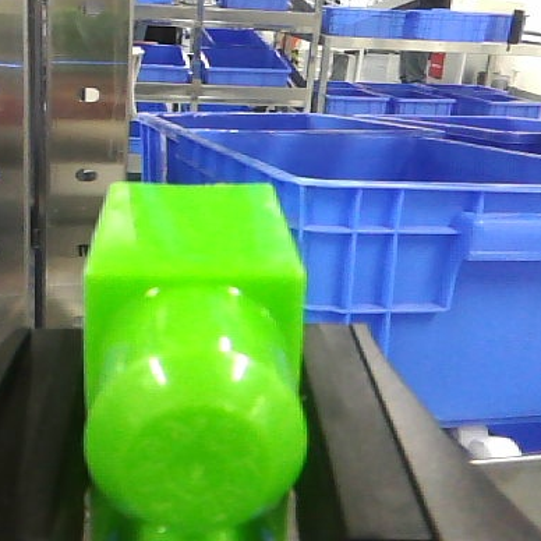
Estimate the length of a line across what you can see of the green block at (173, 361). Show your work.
Actual size: about 2.8 cm
Opposite edges: (84, 361), (301, 361)
Apparent size = 301 - 84 = 217 px
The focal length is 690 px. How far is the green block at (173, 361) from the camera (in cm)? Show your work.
Distance = focal length * actual size / apparent size = 690 * 2.8 / 217 = 8.9 cm
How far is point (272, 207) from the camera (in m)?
0.112
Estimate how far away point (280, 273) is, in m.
0.090
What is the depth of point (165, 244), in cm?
9.6
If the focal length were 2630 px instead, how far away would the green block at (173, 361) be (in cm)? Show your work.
Distance = focal length * actual size / apparent size = 2630 * 2.8 / 217 = 33.9 cm
